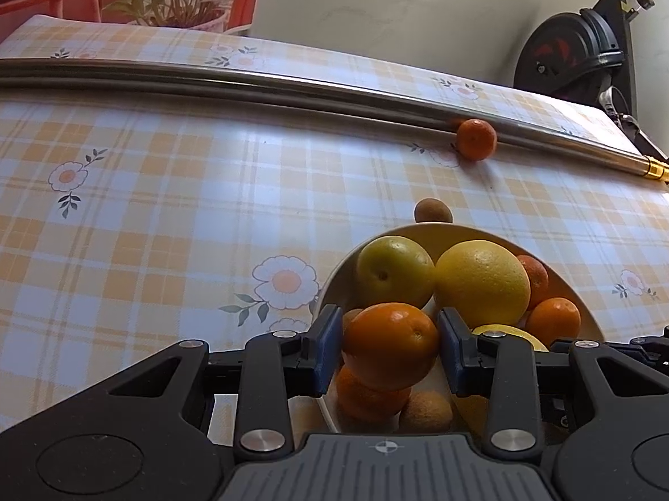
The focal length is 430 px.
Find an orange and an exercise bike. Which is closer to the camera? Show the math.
Orange: pixel (390, 345), depth: about 12.9 cm
Exercise bike: pixel (577, 57), depth: about 120.0 cm
Comparison: 12.9 < 120.0
Closer: orange
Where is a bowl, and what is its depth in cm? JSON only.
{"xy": [438, 237], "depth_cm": 28.3}
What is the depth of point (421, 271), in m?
0.227
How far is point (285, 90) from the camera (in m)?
0.356
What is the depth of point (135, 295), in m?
0.207
